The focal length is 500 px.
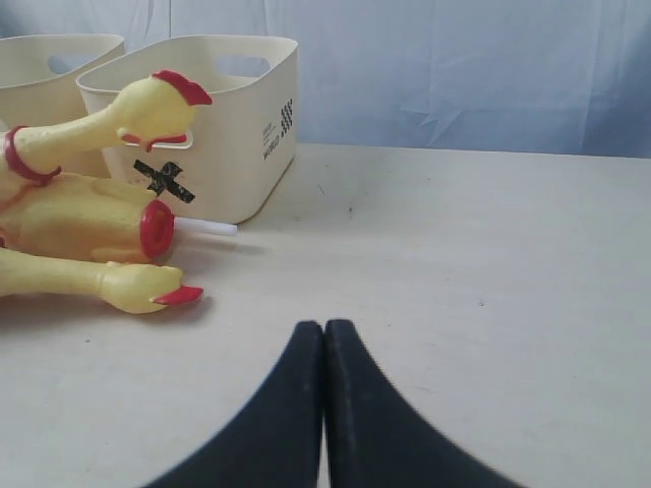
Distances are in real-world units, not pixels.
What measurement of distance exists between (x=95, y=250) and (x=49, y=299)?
0.186 ft

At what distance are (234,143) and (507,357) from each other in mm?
291

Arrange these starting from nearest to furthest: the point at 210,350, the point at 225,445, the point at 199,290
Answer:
1. the point at 225,445
2. the point at 210,350
3. the point at 199,290

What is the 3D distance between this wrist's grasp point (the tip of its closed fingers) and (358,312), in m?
0.287

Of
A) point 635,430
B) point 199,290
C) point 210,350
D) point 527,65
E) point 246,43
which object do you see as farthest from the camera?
point 527,65

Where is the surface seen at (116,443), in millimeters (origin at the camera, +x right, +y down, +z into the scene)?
(-127, 135, 310)

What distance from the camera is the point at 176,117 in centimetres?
37.9

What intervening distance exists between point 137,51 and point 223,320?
35.1 cm

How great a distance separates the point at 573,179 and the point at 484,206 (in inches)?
5.14

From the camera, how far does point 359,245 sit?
1.587 feet

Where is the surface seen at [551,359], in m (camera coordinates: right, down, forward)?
(0.161, 0.097, 0.357)

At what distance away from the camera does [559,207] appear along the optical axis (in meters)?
0.532

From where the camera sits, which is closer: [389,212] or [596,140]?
[389,212]

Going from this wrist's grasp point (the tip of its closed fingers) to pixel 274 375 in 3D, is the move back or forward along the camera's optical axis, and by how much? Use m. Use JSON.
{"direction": "back", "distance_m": 0.030}

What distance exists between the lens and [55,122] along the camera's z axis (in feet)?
1.633

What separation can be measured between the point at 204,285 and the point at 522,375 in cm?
26.1

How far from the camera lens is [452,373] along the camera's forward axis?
13.71 inches

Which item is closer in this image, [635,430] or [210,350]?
[635,430]

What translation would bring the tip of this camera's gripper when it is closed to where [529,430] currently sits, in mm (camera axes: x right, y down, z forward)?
(126, 95, 190)

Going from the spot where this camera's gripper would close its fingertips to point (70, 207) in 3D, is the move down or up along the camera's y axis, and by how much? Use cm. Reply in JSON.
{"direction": "up", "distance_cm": 4.4}

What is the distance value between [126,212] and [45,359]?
0.125 m

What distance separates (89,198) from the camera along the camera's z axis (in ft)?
1.374

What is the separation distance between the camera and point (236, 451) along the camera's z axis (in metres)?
0.067

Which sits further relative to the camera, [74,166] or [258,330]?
[74,166]

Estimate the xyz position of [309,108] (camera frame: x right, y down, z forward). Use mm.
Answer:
(-23, -188, 821)

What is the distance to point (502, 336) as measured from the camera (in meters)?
0.377

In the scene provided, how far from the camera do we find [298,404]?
0.080 metres
